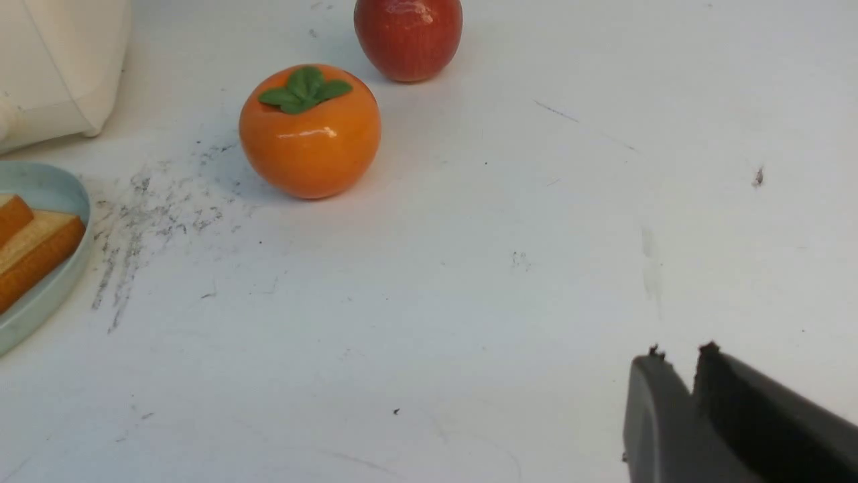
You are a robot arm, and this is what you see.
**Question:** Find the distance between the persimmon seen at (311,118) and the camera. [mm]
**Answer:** 334 mm

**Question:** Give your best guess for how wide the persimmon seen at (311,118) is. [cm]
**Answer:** 8.0 cm

